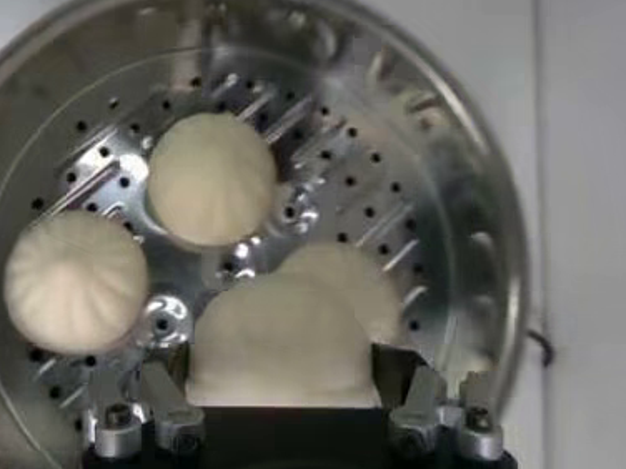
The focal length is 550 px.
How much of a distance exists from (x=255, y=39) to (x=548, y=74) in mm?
366

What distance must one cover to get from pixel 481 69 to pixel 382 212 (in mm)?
299

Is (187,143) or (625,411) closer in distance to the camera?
(187,143)

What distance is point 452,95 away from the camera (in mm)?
296

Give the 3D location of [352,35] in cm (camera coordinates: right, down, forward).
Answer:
(2.1, -11.2, 30.8)

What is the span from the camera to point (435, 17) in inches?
22.55

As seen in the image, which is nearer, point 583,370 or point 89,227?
point 89,227

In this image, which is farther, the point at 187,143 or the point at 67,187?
the point at 67,187

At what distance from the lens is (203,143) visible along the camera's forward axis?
28.9 centimetres

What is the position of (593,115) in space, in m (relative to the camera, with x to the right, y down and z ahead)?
(0.278, -0.119, 0.574)

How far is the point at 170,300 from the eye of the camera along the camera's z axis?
0.315 m

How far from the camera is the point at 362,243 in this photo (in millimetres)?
341

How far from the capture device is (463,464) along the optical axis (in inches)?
5.80

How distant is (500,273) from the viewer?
0.283 m

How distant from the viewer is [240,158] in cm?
29.2

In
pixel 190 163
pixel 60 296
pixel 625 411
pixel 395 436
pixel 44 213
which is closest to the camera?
pixel 395 436

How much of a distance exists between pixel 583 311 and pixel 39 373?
1.495 feet

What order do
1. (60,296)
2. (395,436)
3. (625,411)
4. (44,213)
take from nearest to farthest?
(395,436) → (60,296) → (44,213) → (625,411)

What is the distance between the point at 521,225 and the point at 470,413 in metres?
0.149

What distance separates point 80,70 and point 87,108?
27mm

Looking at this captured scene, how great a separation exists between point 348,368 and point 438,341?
12.9 centimetres

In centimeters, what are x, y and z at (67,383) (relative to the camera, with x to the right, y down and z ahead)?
(-13.9, 8.4, 29.4)

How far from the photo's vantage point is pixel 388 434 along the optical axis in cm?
15.4
